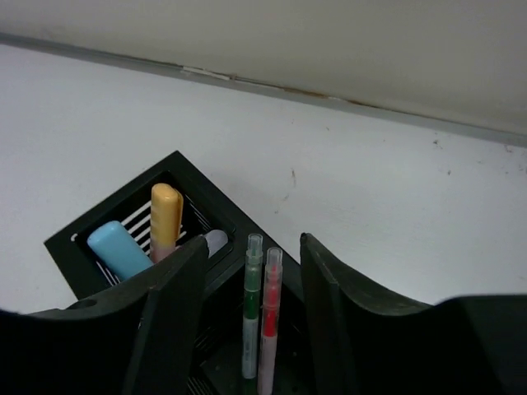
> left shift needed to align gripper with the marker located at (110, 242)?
Yes.
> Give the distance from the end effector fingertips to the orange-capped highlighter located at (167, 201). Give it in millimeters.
94 millimeters.
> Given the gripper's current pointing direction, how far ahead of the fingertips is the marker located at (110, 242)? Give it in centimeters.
3.2 centimeters.
